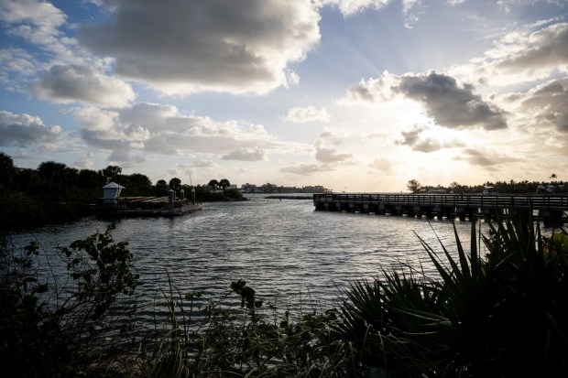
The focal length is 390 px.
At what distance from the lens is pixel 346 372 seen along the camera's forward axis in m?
3.71

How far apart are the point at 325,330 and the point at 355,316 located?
860 mm

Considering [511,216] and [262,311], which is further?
[262,311]

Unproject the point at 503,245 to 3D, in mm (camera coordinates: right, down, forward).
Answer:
(1918, 497, 3381)

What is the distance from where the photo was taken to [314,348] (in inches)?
175

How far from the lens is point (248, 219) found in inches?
2186

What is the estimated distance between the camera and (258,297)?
12422 mm

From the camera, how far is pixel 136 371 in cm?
540

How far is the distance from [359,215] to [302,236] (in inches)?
1151

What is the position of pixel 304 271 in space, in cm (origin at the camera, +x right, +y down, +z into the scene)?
(91, 364, 1708)

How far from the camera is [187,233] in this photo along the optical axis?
33625 millimetres

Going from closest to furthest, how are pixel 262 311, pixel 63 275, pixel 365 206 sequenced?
pixel 262 311, pixel 63 275, pixel 365 206

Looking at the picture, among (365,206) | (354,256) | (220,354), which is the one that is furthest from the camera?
(365,206)

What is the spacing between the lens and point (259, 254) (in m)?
22.5

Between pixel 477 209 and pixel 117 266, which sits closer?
pixel 117 266

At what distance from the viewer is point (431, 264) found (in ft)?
60.8

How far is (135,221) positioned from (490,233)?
147 feet

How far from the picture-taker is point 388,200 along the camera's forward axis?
60594 mm

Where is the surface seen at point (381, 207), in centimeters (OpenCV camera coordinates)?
(1511, 284, 5988)

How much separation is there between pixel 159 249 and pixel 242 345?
796 inches

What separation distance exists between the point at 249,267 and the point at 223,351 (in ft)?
45.0

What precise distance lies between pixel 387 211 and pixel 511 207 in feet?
213
